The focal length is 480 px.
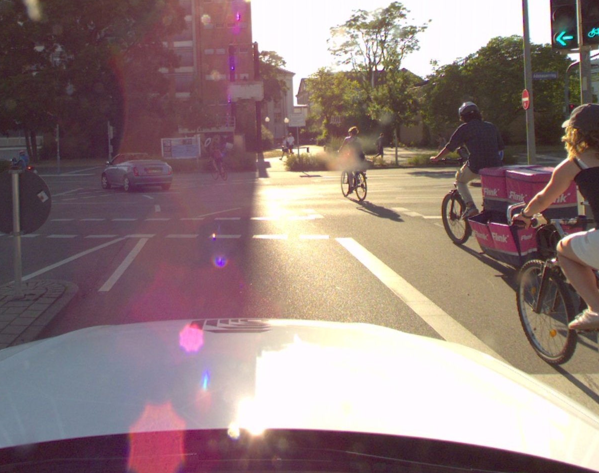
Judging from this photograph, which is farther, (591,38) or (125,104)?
(125,104)

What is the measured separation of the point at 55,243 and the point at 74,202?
649 centimetres

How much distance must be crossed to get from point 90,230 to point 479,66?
104 feet

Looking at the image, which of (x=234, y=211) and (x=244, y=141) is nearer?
(x=234, y=211)

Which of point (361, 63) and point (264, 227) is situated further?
point (361, 63)

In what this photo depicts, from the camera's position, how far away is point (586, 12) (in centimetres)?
587

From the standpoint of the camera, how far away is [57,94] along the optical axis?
35.6 m

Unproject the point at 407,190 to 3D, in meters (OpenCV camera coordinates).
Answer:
(2.91, -1.30, 14.16)

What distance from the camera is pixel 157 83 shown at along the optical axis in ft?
151

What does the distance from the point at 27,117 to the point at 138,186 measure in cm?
2787

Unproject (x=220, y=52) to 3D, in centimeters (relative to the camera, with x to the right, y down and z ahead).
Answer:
(-1150, -2592, 6596)

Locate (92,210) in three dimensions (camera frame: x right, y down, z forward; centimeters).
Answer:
(-496, -55, 1108)

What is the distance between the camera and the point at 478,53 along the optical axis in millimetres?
35809

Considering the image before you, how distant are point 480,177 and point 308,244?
2336 mm

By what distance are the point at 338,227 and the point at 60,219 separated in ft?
19.1

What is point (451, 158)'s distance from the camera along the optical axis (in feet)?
21.1

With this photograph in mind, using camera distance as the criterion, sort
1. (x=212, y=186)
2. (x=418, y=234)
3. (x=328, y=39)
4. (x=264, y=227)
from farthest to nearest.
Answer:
(x=328, y=39) → (x=212, y=186) → (x=264, y=227) → (x=418, y=234)

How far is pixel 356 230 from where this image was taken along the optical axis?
8.05 meters

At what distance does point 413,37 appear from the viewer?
60759 millimetres

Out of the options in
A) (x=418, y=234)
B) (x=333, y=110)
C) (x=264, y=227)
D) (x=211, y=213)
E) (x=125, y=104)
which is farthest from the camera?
(x=333, y=110)

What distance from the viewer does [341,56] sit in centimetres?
5947

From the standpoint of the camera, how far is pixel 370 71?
194 feet

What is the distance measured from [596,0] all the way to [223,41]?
64426 millimetres
